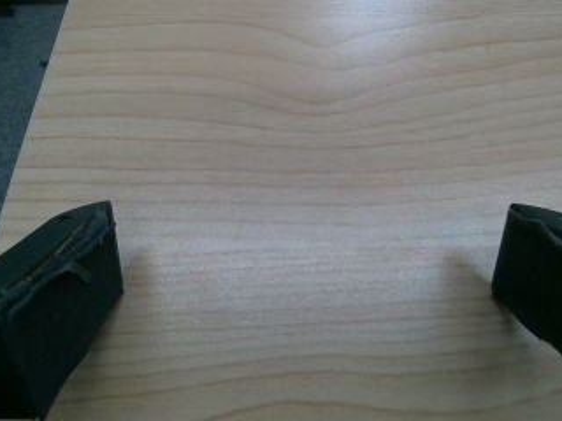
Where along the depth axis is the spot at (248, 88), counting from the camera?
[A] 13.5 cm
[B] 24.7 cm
A
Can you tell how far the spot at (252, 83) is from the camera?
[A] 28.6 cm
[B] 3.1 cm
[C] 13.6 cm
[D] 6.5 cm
C
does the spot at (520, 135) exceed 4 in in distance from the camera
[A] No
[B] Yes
B
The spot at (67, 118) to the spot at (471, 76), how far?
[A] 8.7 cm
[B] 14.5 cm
B
